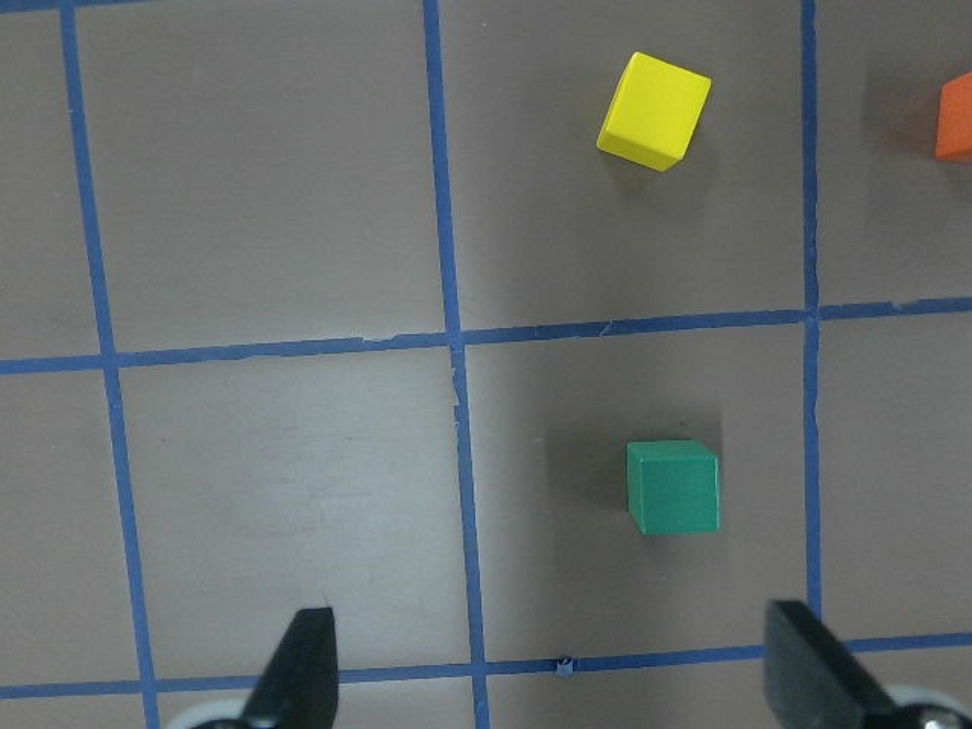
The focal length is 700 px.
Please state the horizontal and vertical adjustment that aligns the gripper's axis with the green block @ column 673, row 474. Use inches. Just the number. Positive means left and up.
-3.9, -1.6
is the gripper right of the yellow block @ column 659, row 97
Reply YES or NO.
NO.
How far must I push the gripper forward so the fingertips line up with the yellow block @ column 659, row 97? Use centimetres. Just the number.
27.7
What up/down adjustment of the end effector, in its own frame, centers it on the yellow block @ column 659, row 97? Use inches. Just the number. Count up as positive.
7.3
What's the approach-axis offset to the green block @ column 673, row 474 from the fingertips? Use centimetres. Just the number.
27.6
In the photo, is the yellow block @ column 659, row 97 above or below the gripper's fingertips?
Above.
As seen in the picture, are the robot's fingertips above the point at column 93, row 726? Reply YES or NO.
YES.
